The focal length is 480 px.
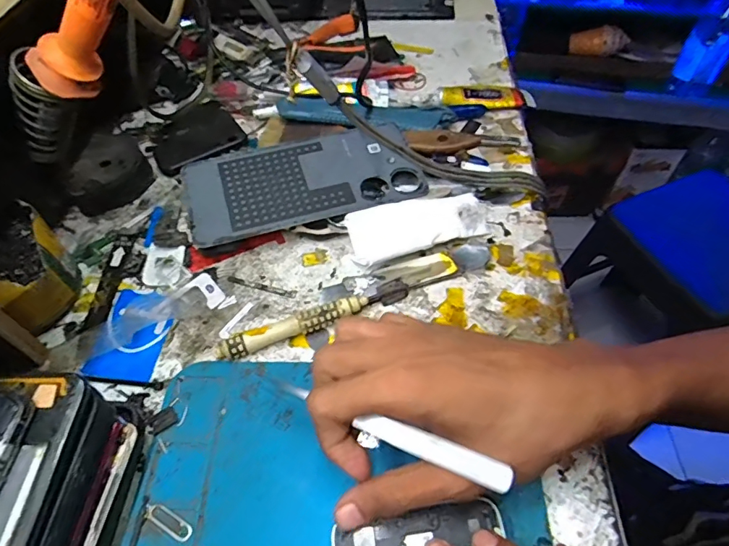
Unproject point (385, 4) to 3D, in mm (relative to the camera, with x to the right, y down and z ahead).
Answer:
(24, -307, 548)

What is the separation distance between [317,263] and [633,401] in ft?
0.658

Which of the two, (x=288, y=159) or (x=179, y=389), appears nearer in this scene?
(x=179, y=389)

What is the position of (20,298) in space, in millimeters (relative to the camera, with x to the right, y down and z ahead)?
(-194, 15, 271)

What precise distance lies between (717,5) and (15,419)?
1337mm

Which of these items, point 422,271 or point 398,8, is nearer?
point 422,271

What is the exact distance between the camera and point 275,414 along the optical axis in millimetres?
261

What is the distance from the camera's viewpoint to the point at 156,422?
261 millimetres

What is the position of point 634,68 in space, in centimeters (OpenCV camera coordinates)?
(65.0, -49.2, 115.4)

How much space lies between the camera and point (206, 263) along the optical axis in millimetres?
327

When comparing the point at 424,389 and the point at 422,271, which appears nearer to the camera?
the point at 424,389

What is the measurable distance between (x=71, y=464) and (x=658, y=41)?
1468 mm

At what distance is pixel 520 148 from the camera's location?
1.288ft

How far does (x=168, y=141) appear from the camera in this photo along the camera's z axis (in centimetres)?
40.4

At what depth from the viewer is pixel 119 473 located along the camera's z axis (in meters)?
0.216

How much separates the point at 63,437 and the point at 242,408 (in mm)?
94

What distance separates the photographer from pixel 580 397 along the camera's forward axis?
19.9 centimetres

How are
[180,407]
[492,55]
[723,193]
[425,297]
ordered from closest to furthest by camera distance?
1. [180,407]
2. [425,297]
3. [492,55]
4. [723,193]

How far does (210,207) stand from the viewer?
327 mm

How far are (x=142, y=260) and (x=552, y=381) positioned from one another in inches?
10.52

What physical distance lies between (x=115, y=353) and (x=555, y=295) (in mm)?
272

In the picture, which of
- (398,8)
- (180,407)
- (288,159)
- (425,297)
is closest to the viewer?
(180,407)

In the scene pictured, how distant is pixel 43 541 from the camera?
173 millimetres
